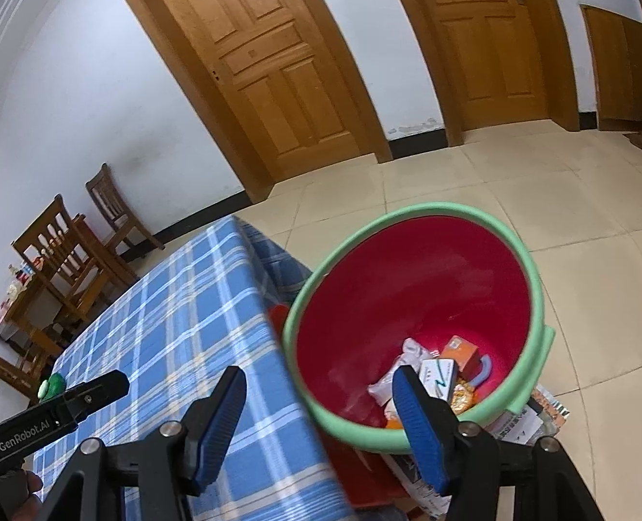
Work out which of the surface at (353, 378) and the surface at (262, 175) is closer to the camera.
Answer:
The surface at (353, 378) is nearer the lens.
Please determine how far apart the surface at (495, 191) and the surface at (262, 175) are.
Answer:
Just about 151.5 cm.
Please tell me the depth of the surface at (180, 374) as seen from the camera.
Answer:
The camera is 25.4 cm from the surface at (180, 374).
